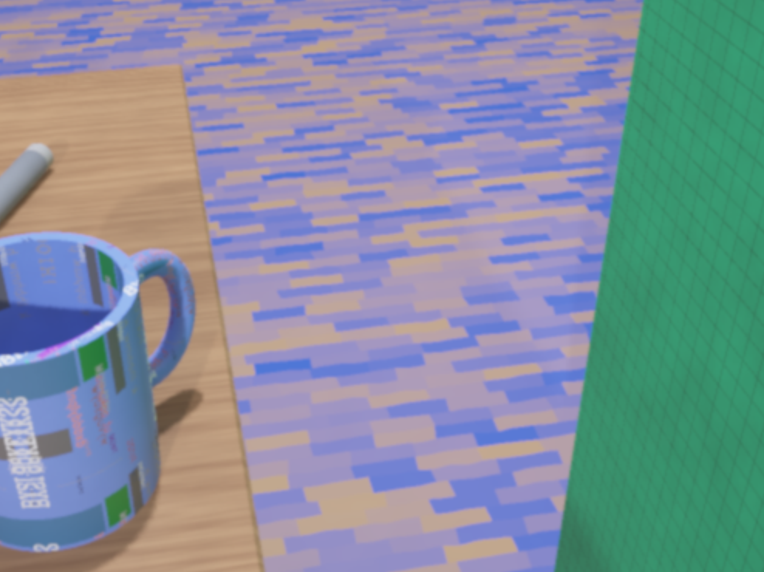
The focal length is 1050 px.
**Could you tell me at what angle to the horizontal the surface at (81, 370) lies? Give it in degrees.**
90°

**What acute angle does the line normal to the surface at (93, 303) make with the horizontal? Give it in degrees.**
0°

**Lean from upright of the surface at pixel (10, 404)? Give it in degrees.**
0°

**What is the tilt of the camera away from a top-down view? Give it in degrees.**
54°

